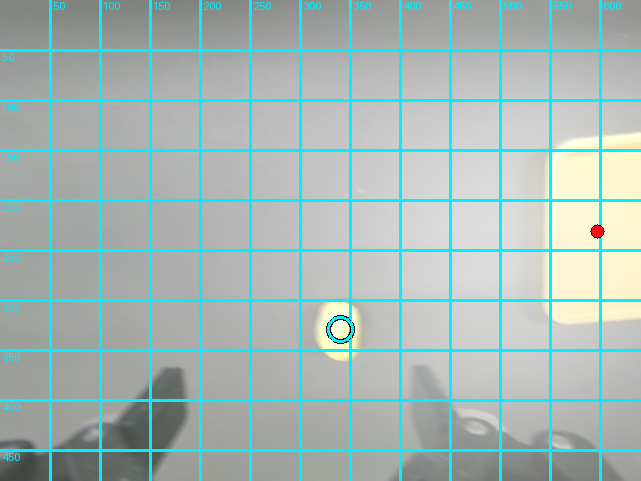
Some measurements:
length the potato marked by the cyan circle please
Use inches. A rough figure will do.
3 inches
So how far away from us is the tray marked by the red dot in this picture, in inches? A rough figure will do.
22 inches
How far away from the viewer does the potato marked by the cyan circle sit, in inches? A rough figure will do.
21 inches
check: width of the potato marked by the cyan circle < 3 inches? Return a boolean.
True
